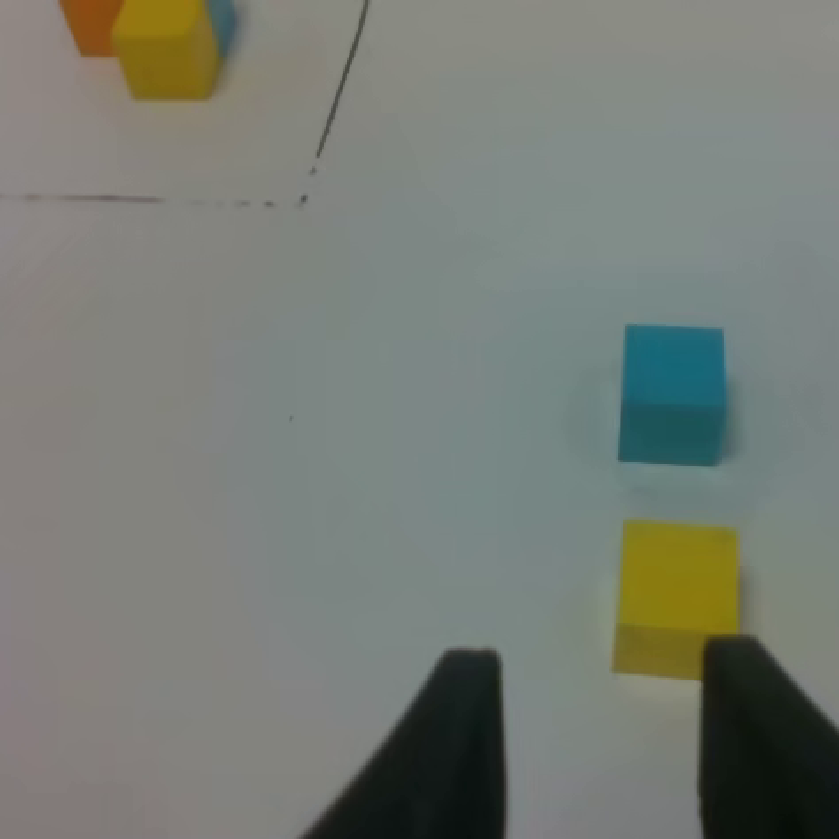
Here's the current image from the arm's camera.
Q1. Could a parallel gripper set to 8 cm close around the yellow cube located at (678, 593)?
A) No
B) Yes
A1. B) Yes

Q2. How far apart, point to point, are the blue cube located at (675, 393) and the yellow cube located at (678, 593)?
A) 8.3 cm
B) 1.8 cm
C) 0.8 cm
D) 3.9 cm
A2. A) 8.3 cm

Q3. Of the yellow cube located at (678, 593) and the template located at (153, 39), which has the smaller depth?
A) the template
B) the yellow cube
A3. B) the yellow cube

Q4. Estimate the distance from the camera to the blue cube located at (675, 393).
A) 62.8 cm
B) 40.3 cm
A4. B) 40.3 cm

